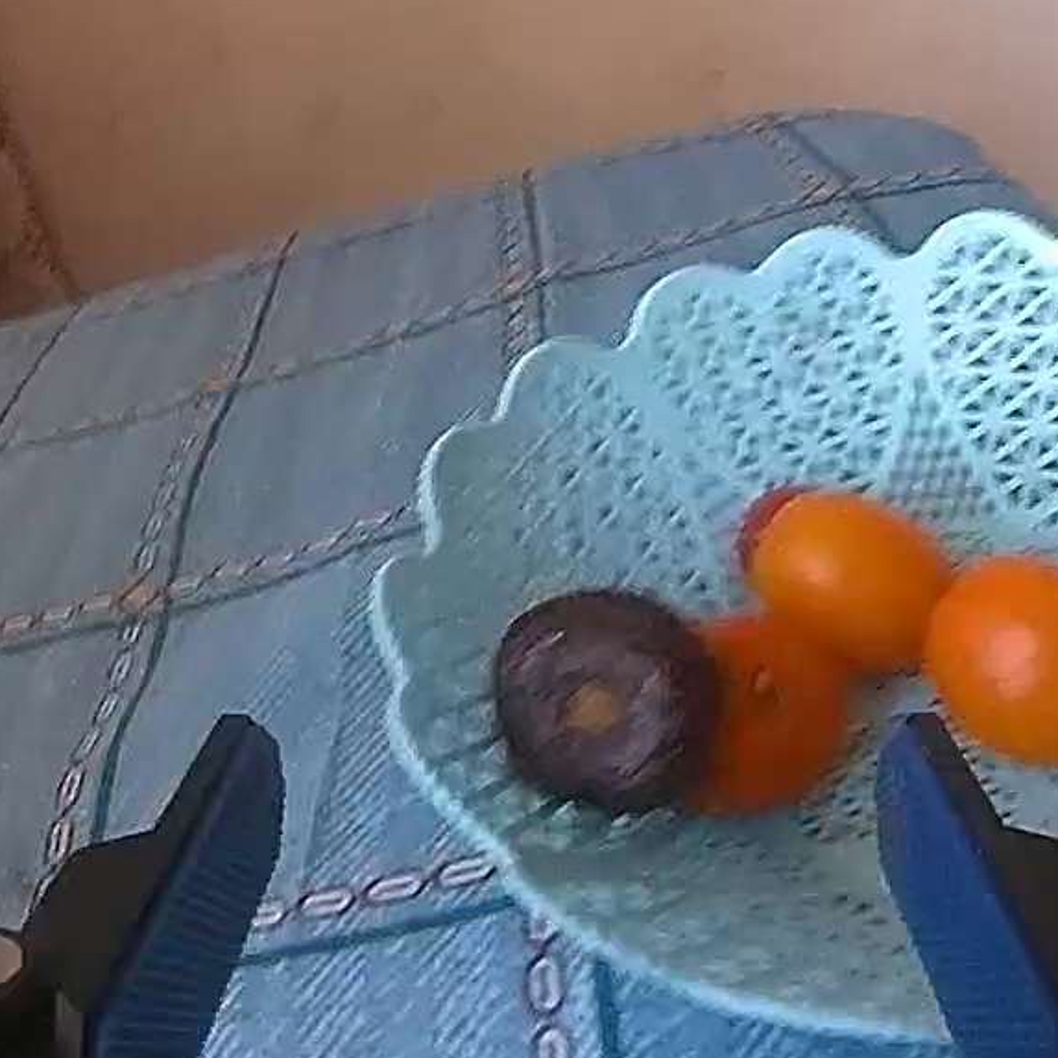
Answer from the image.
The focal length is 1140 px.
the dark purple fruit seen at column 597, row 676 how wide
No need to be exact. Answer: about 38 mm
I'm trying to figure out if the light blue lattice basket or the dark purple fruit seen at column 597, row 676 is closer to the camera. Which? Answer: the dark purple fruit
